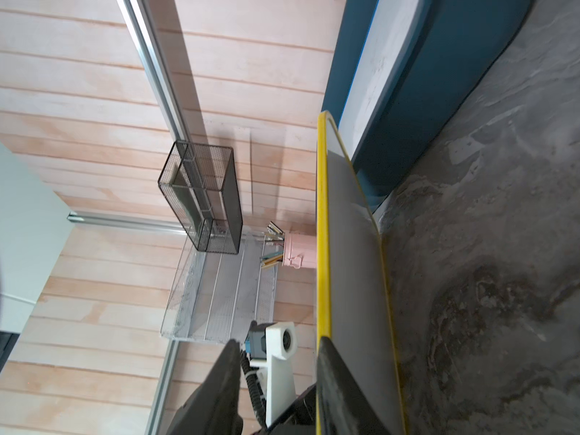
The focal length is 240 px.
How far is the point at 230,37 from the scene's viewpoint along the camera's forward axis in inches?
15.39

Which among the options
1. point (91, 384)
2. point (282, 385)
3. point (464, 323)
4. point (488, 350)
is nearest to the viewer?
point (488, 350)

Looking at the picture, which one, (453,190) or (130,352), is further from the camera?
(130,352)

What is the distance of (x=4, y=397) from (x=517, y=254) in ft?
3.727

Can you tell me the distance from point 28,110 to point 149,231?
45.5 centimetres

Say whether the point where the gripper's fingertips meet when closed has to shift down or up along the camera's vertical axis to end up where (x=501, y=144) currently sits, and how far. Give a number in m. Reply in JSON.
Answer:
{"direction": "up", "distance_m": 0.094}

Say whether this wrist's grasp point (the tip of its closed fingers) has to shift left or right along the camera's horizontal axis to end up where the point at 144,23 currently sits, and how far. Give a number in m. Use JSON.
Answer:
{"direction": "left", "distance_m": 0.210}

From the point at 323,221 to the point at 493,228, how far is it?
116 mm

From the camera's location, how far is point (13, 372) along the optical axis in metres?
0.669

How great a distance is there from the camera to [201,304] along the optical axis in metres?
0.712

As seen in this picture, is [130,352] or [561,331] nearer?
[561,331]

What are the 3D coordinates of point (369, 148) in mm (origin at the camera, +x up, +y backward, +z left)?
(61, -233, -75)

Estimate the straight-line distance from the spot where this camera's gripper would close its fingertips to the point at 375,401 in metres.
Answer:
0.119

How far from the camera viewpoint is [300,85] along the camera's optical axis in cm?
44.6

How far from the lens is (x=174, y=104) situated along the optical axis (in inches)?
17.86

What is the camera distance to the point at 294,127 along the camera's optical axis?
52.2cm

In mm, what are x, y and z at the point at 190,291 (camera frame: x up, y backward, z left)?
(-204, -714, 298)

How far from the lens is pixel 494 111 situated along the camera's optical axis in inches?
6.77

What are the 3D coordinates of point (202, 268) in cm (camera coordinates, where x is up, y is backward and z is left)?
(-14.7, -74.8, 27.3)

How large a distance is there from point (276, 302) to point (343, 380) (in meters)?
0.761

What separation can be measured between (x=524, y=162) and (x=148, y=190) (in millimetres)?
839

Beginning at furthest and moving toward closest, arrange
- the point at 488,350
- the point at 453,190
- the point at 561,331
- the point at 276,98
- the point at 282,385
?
the point at 276,98, the point at 282,385, the point at 453,190, the point at 488,350, the point at 561,331

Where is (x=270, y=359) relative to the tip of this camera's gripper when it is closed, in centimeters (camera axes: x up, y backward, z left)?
(-9.2, -16.6, 1.9)

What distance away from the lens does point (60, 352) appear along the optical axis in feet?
2.299

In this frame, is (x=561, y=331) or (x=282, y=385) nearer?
(x=561, y=331)

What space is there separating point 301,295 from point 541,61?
30.02 inches

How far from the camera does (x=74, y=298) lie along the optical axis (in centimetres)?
76.4
